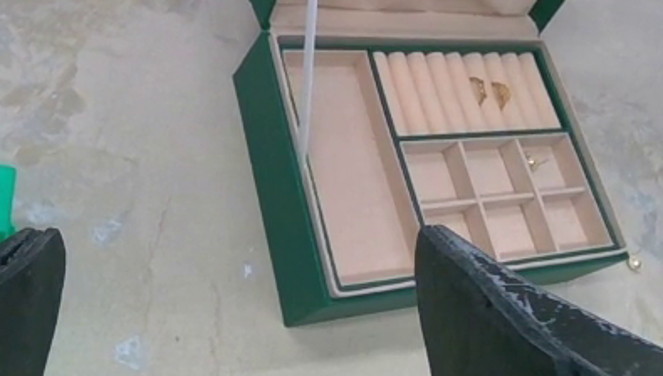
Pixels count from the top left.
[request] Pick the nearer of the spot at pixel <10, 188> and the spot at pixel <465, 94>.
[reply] The spot at pixel <10, 188>
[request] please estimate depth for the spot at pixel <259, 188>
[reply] 45.4 centimeters
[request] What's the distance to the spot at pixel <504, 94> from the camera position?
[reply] 50.4 centimeters
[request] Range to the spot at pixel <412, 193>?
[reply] 43.7 centimeters
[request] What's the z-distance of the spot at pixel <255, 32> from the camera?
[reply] 50.4 centimeters
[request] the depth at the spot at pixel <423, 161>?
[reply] 46.7 centimeters
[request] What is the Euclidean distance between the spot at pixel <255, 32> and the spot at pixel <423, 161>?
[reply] 15.1 centimeters
